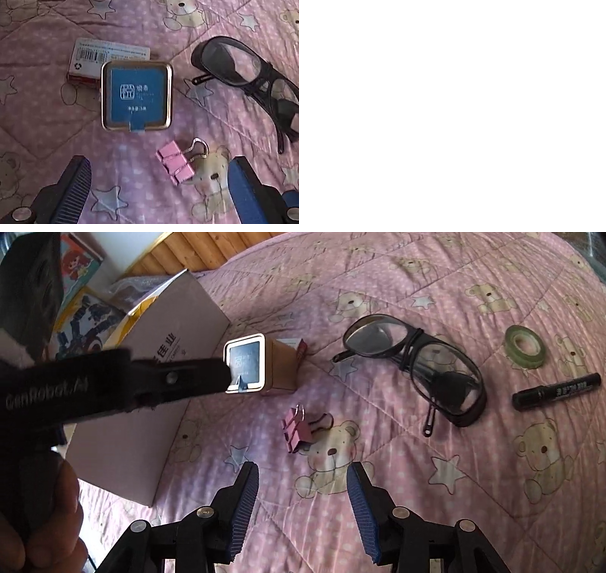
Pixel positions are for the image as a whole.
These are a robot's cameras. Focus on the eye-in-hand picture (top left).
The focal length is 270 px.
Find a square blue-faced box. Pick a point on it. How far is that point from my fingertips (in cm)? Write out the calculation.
Where the fingertips would meet: pixel (158, 160), depth ≈ 13.1 cm
Square blue-faced box: pixel (136, 96), depth ≈ 17.7 cm
Ahead = object depth - fingertip depth = 17.7 - 13.1 = 4.6 cm
Right of the fingertips ≈ -1.5 cm
Down from the fingertips ≈ -3.1 cm
Straight-line distance = √(ahead² + right² + down²) = √(4.6² + (-1.5)² + (-3.1)²) = 5.7 cm
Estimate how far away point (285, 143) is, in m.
0.249
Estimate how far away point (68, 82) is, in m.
0.224
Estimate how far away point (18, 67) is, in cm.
21.8
